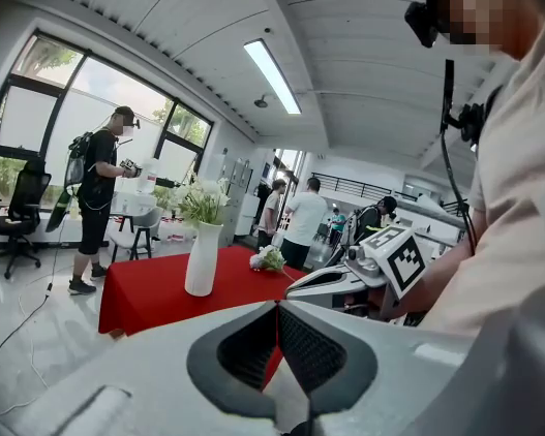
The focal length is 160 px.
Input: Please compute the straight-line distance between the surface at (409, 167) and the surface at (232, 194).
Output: Roughly 3.68m.
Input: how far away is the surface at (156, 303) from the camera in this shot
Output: Depth: 0.35m.
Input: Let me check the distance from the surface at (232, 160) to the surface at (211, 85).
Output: Roughly 1.43m in a straight line.
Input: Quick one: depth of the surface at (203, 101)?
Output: Estimated at 2.42m.
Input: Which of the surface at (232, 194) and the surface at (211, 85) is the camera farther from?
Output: Looks like the surface at (232, 194).
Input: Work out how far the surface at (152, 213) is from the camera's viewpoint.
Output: Depth: 1.62m.
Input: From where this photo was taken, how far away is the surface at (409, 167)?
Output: Depth: 2.46m.
